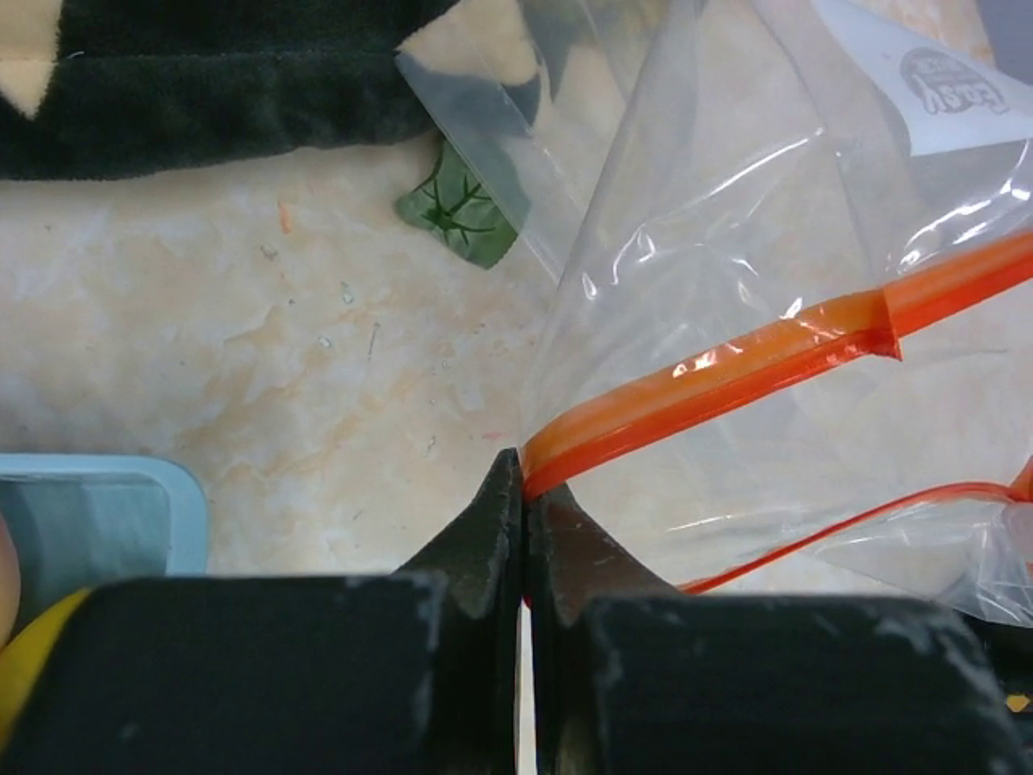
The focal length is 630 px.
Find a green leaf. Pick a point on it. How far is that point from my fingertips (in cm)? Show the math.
Where the fingertips would meet: pixel (528, 469), depth ~ 14.9 cm
Green leaf: pixel (449, 205), depth ~ 31.6 cm
Ahead = object depth - fingertip depth = 31.6 - 14.9 = 16.7 cm
Right of the fingertips ~ -3.9 cm
Down from the fingertips ~ -11.1 cm
Distance = sqrt(ahead**2 + right**2 + down**2) = sqrt(16.7**2 + (-3.9)**2 + (-11.1)**2) = 20.4 cm
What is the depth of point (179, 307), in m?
0.266
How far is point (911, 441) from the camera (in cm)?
44.2
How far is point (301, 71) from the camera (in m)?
0.226
